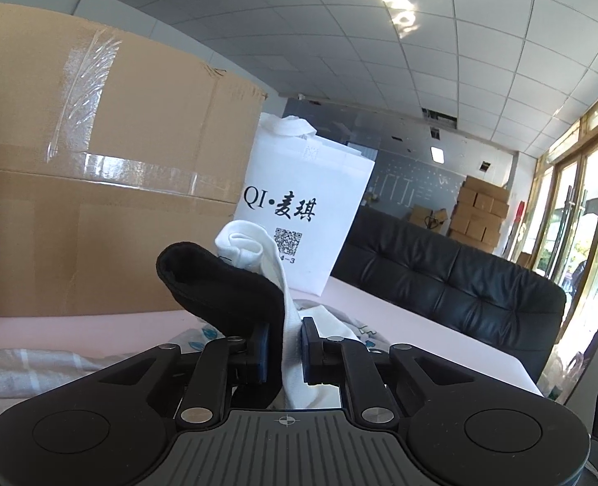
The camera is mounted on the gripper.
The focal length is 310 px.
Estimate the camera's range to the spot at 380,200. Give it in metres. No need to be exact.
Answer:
5.91
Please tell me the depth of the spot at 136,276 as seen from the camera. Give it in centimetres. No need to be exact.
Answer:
29
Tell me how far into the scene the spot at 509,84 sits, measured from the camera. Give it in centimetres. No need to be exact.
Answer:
225
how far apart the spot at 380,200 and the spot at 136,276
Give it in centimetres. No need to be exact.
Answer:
596
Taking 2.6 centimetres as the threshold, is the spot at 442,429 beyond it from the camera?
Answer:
yes
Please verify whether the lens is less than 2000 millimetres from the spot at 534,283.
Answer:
yes
